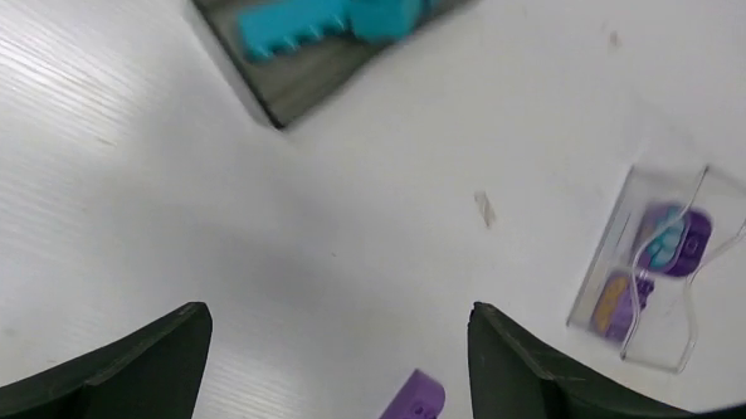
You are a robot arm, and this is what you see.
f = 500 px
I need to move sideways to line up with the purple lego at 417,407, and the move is 2.6 inches right.
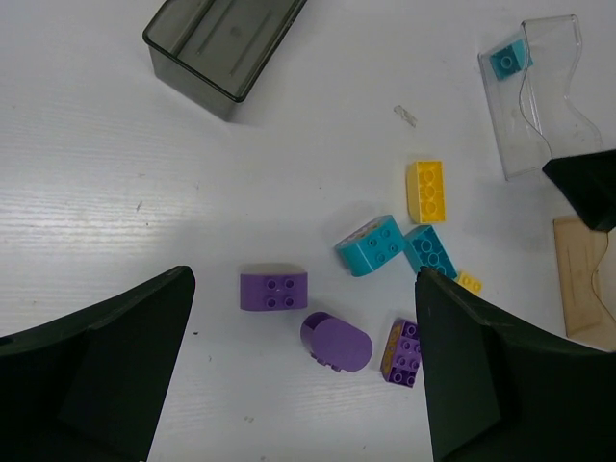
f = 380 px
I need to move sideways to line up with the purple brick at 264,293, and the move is 1.3 inches left.
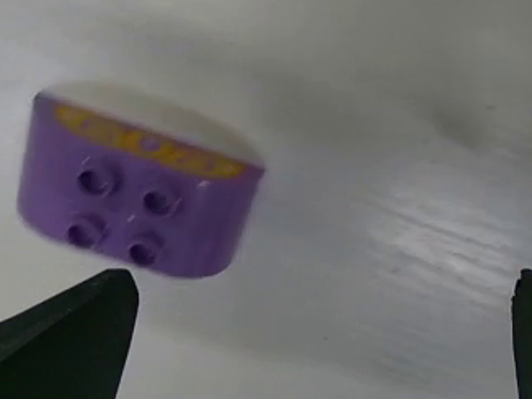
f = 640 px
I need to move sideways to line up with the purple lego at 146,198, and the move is 1.6 inches left.
